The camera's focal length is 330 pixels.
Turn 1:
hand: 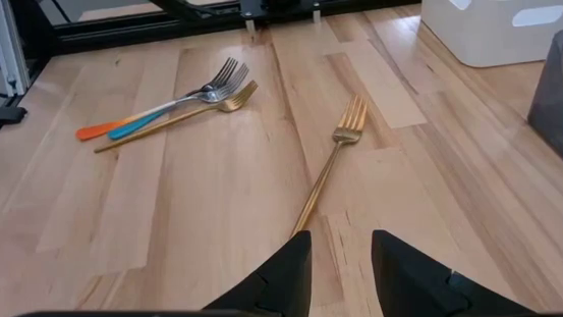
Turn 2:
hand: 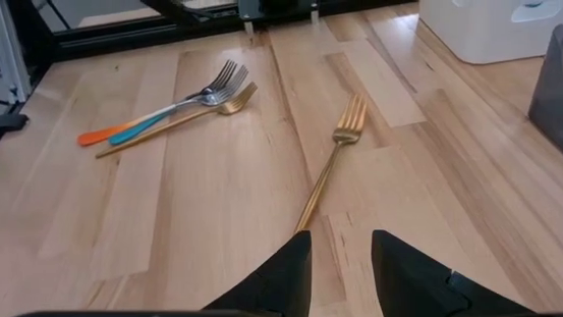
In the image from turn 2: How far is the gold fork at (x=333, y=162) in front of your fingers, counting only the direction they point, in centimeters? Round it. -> Around 20 centimetres forward.
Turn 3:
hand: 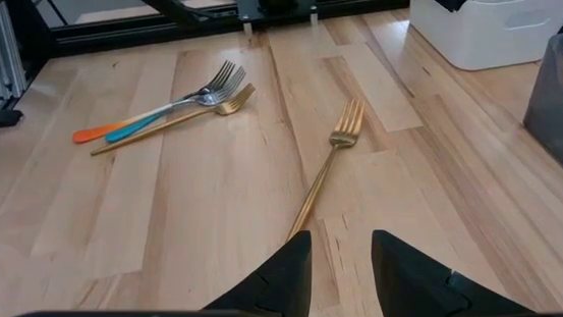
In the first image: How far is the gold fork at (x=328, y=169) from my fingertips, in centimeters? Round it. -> roughly 20 centimetres
